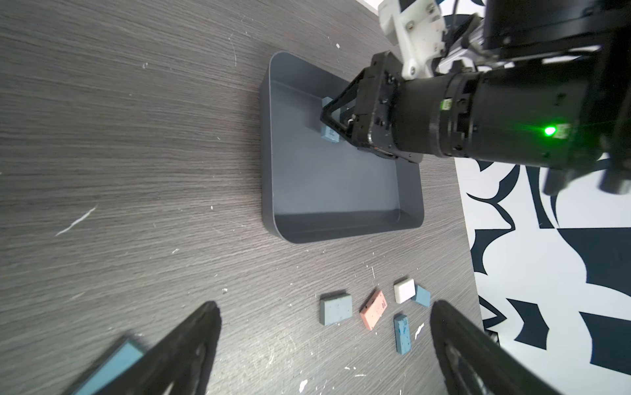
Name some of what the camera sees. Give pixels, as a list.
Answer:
- teal eraser (329, 135)

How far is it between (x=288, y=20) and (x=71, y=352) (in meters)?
0.36

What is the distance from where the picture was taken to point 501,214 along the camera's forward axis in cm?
57.4

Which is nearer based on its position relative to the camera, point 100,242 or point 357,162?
point 100,242

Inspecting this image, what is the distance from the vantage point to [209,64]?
22.1 centimetres

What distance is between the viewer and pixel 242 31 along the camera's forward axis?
249 mm

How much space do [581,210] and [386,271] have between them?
0.47 meters

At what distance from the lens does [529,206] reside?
0.53m

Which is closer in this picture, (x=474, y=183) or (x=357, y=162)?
(x=357, y=162)

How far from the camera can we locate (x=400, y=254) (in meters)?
0.38

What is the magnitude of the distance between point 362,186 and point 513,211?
18.82 inches

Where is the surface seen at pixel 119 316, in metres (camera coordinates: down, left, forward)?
(0.084, 0.144, 0.156)

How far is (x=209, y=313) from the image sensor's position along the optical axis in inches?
3.49

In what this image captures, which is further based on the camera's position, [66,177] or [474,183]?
[474,183]

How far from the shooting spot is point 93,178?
0.520ft

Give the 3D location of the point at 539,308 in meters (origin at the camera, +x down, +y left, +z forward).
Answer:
(0.268, -0.527, 0.532)

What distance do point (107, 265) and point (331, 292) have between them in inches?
8.49

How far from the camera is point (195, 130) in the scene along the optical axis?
0.20 metres
